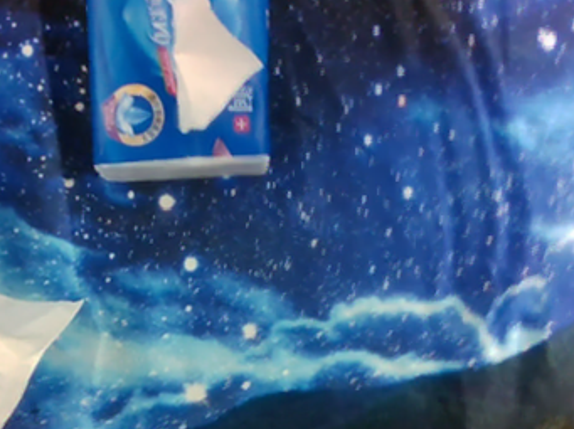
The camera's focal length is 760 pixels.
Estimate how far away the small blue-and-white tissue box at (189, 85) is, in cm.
39.3
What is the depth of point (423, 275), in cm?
43.7
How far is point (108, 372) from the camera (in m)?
0.444
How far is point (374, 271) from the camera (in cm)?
43.7
